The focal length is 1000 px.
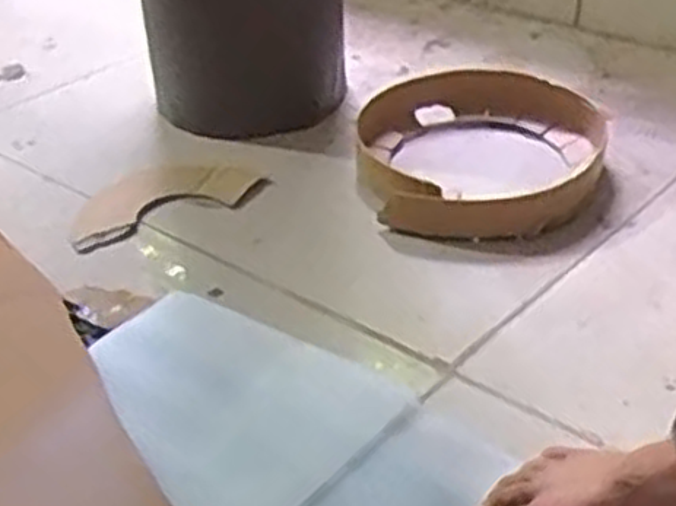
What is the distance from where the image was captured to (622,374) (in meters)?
0.869

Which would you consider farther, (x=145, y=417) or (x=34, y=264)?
(x=34, y=264)

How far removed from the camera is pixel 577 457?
2.459 ft

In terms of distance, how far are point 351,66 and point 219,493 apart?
2.994 ft

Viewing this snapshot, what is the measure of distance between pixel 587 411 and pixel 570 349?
89 mm

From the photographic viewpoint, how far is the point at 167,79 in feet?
4.431

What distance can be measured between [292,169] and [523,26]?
0.600m

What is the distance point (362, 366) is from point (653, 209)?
45.3 centimetres

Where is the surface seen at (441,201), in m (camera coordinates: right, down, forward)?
(0.112, -0.054, 1.078)

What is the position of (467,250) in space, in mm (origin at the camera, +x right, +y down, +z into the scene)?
(135, -2, 1034)

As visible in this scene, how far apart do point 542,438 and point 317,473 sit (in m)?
0.189

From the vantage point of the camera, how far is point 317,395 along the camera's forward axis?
82.4cm

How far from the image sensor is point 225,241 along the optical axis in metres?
1.081

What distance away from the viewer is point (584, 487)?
2.301ft

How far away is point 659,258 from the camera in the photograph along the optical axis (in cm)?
102.7

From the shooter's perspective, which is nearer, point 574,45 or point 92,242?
point 92,242

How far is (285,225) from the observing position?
1.110 m

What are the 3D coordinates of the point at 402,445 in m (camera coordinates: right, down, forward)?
(0.052, 0.155, 0.790)

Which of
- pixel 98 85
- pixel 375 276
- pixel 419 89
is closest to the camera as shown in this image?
pixel 375 276

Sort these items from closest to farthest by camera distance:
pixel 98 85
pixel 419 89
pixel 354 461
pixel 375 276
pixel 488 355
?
pixel 354 461 < pixel 488 355 < pixel 375 276 < pixel 419 89 < pixel 98 85

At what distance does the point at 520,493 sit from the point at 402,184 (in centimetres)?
46.6

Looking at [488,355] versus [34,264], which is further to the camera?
[34,264]

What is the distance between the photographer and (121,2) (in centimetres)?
178.4
